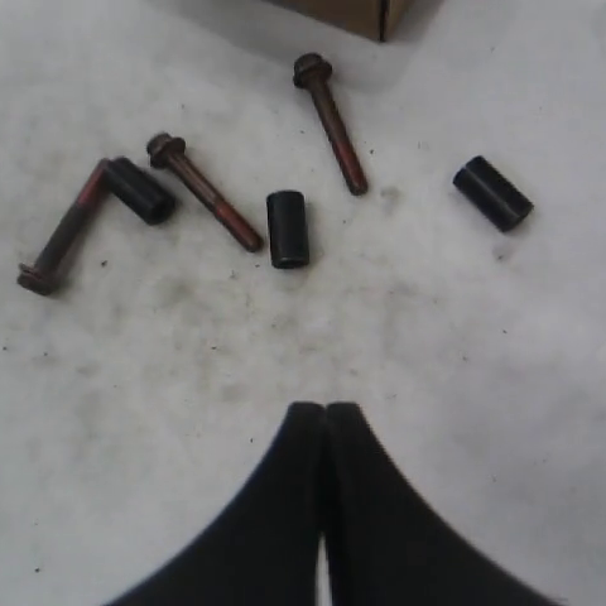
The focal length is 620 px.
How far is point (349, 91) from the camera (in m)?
0.311
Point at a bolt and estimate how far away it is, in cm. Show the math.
Pixel: (313, 70)
Edges: (303, 55), (368, 185)
Apparent span = √((368 - 303)² + (185 - 55)²) = 145 px
Physical span ≈ 7.3 cm
Depth = focal length · physical span / apparent span = 620 · 7.3 / 145 = 31.2 cm
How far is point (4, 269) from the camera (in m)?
0.310
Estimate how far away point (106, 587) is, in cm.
26.7
